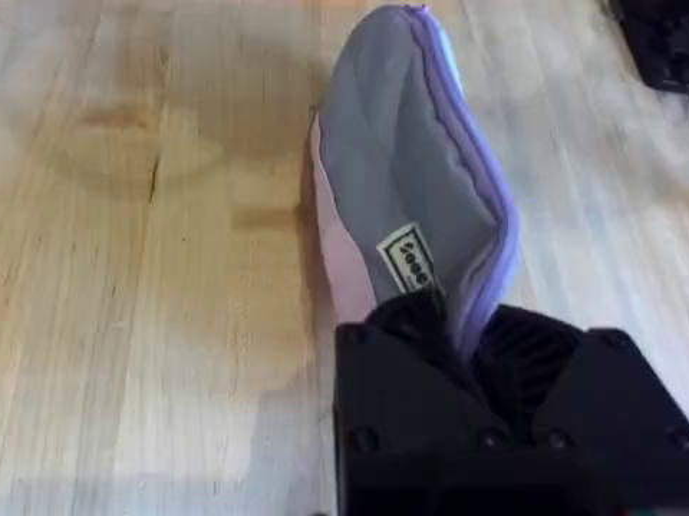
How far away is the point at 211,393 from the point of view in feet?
0.83

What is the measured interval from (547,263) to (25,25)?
35.4 centimetres

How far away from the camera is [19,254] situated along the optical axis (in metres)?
0.26

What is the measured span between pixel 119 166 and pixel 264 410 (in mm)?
157

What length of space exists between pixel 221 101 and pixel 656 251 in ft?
1.00

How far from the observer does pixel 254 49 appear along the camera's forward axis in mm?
348

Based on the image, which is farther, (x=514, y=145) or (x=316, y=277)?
(x=514, y=145)

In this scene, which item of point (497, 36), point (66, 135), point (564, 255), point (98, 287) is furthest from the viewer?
point (497, 36)

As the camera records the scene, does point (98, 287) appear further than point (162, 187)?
No

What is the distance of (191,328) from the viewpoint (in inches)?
10.32

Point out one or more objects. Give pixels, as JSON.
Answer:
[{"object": "small label", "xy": [412, 261]}]

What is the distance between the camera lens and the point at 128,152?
0.29 meters

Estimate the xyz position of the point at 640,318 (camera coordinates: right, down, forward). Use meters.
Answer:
(0.187, 0.039, 0.336)

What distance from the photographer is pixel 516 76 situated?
0.40m

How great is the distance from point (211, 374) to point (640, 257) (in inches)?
11.37

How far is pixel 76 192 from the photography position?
0.28 m

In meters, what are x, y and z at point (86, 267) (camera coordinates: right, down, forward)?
(-0.131, 0.005, 0.262)

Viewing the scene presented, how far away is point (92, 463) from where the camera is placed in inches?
8.94
